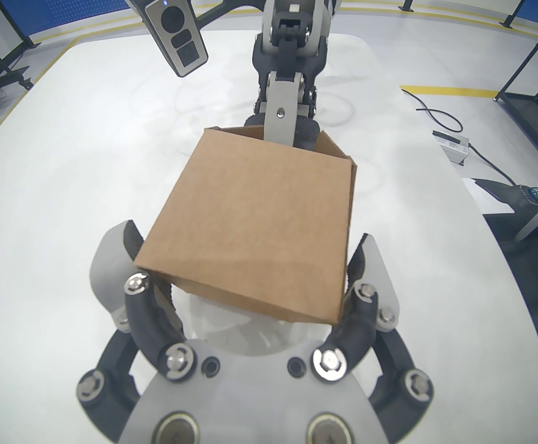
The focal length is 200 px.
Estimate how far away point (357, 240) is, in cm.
17.2
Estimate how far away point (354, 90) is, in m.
0.283
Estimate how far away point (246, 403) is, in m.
0.050
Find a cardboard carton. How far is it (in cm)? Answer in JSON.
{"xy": [251, 228], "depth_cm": 8.7}
